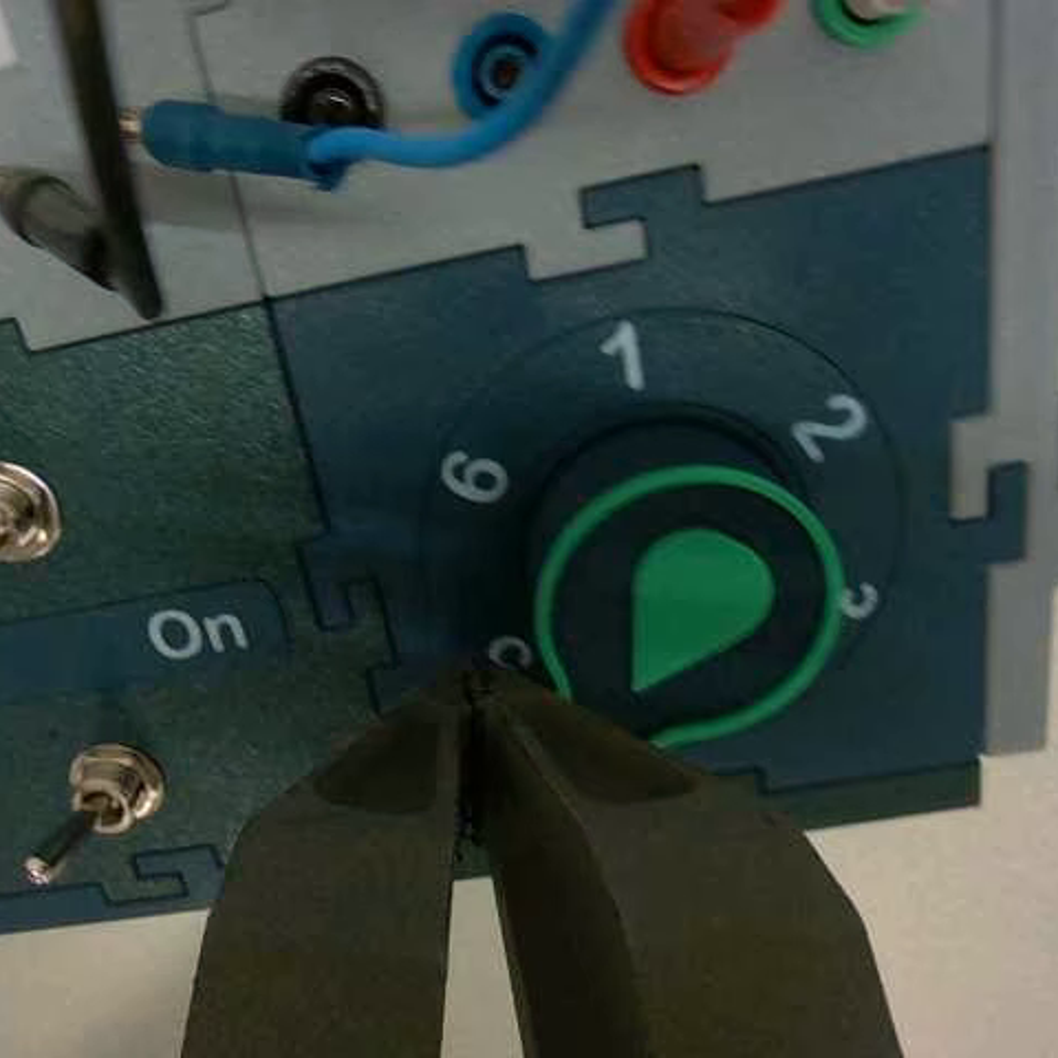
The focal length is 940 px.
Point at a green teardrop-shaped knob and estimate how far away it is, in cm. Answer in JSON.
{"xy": [695, 613], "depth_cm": 12.6}
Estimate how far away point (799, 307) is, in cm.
12.9
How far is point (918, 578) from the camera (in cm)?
14.4
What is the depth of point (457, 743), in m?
0.106
